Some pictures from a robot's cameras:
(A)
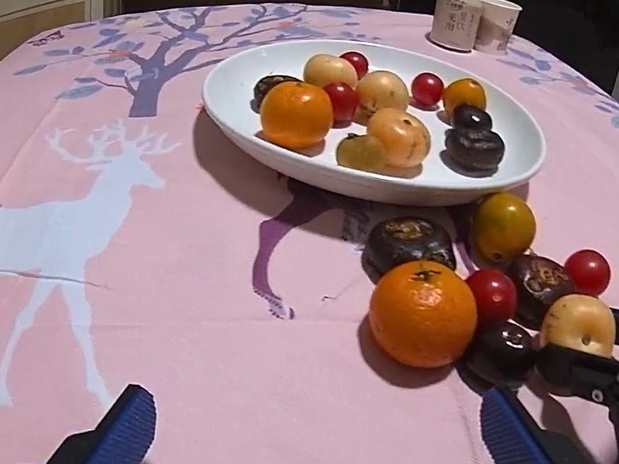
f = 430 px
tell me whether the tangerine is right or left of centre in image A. Right.
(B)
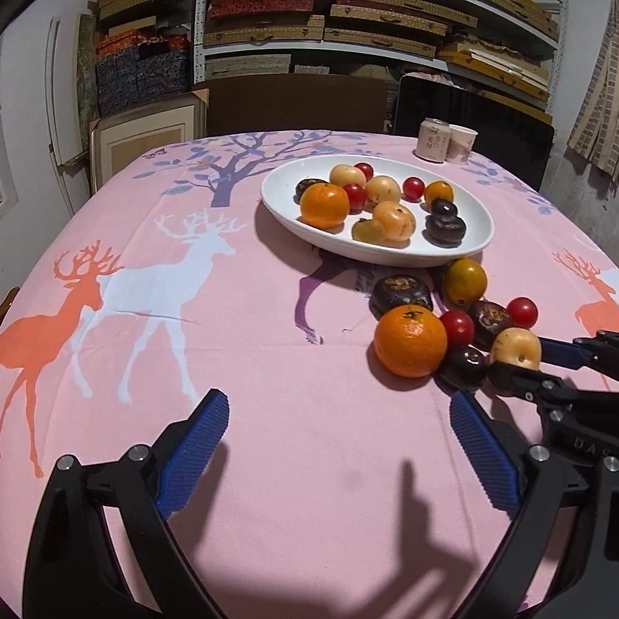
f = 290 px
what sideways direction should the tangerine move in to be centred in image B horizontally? Left.
